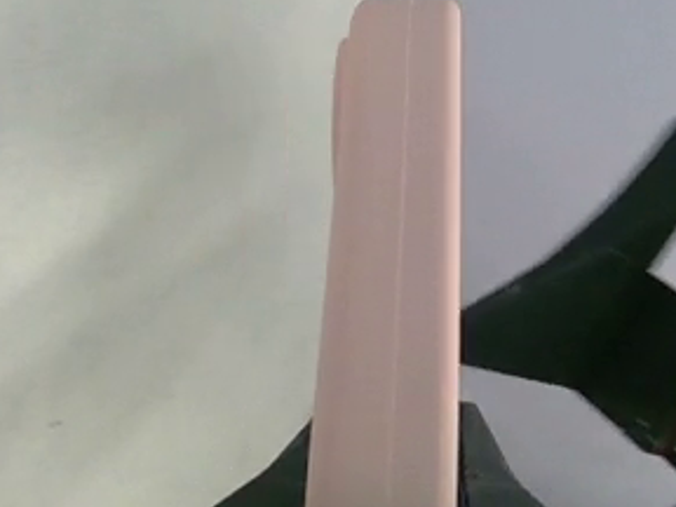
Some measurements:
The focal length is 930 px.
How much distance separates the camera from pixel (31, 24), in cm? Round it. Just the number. 34
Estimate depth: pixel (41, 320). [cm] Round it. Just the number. 35
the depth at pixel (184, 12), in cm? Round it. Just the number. 44
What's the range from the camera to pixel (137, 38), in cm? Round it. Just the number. 40
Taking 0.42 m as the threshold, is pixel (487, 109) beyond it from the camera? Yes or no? Yes
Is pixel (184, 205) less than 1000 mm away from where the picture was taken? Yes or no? Yes
